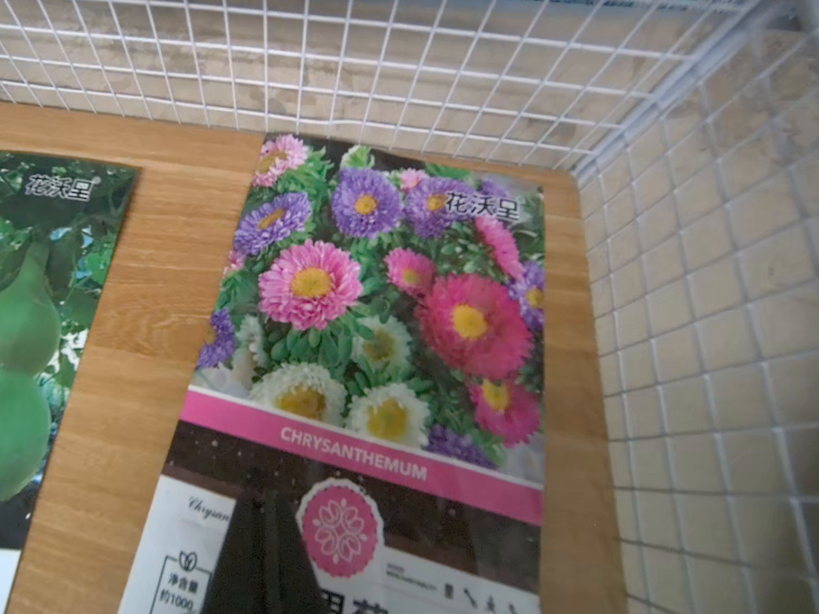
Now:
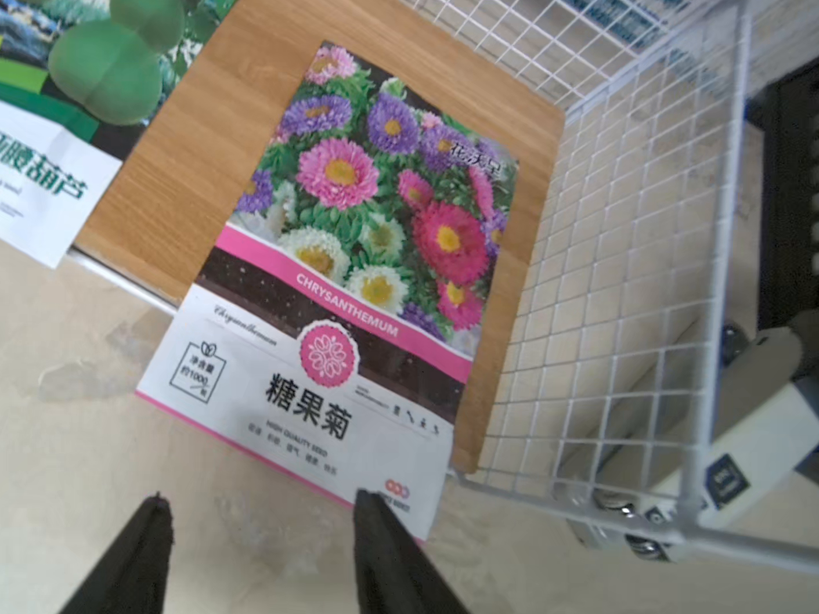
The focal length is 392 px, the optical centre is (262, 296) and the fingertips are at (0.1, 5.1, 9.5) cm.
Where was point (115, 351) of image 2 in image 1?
out of view
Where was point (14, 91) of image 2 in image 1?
out of view
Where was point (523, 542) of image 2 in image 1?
out of view
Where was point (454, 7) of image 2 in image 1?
[383, 96]
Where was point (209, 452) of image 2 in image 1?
out of view
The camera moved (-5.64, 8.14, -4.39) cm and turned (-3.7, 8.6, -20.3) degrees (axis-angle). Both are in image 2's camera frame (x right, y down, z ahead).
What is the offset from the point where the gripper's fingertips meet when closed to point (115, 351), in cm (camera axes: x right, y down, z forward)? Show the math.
In image 1: out of view, so can't triangulate
Estimated depth ~ 14.9 cm
Right of the camera = (x - centre x) * depth / focal length = (115 - 262) * 14.9 / 392 = -5.6 cm
Down from the camera = (y - centre y) * depth / focal length = (351 - 296) * 14.9 / 392 = 2.1 cm
From the fingertips = (right, down, depth) - fingertips = (-5.6, 2.1, 14.9) - (0.1, 5.1, 9.5) = (-5.7, -3.0, 5.4) cm
Between the fingers? no
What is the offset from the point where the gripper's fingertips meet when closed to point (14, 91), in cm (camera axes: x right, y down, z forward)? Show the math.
In image 1: out of view, so can't triangulate
Estimated depth ~ 14.6 cm
Right of the camera ~ -9.2 cm
Down from the camera ~ -7.1 cm
From the fingertips = (right, down, depth) - fingertips = (-9.2, -7.1, 14.6) - (0.1, 5.1, 9.5) = (-9.3, -12.2, 5.1) cm
Between the fingers? no
